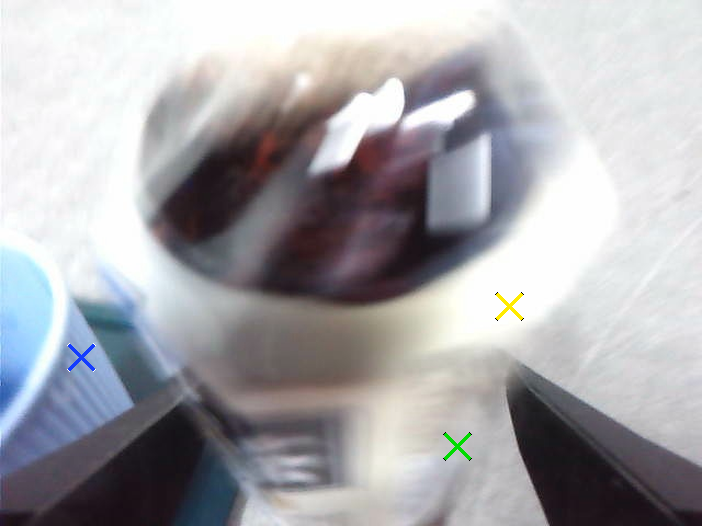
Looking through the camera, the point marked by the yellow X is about 25 cm away.
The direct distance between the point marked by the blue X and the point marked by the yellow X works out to 19 cm.
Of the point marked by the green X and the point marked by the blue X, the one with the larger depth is the point marked by the green X.
